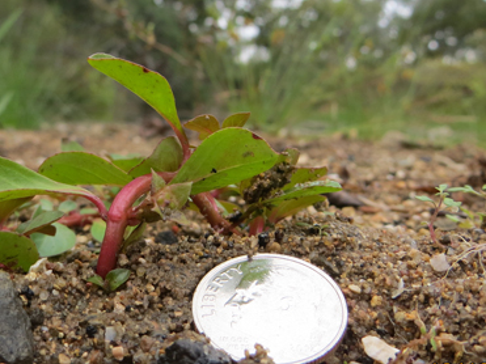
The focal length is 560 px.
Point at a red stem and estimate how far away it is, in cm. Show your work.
Position in the image: (119, 223)
Edge pixels: (98, 274), (138, 177)
Apparent size = √((138 - 98)² + (274 - 177)²) = 105 px
Physical size ≈ 1.4 cm
Depth = focal length · physical size / apparent size = 560 · 1.4 / 105 = 7.5 cm
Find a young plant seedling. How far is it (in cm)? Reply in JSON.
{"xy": [153, 176], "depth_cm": 7.1}
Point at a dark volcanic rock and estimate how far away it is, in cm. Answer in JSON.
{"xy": [3, 325], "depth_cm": 6.6}
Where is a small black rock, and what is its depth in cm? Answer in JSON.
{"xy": [191, 360], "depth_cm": 6.1}
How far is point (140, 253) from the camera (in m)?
0.081
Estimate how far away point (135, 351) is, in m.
0.067
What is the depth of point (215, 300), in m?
0.070
